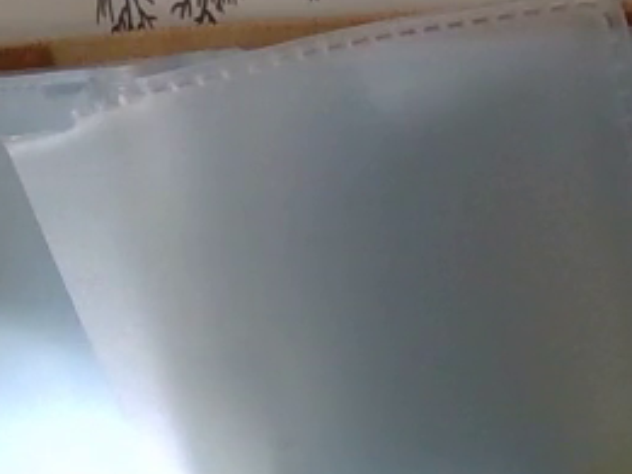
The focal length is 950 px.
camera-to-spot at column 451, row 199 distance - 82 mm
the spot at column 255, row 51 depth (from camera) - 90 mm
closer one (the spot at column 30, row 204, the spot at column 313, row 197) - the spot at column 313, row 197
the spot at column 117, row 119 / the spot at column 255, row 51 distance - 19 mm
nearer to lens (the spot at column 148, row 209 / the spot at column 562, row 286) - the spot at column 562, row 286
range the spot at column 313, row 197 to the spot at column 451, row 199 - 14 mm
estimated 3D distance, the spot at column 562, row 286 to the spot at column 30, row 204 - 63 mm
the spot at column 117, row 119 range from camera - 100 mm
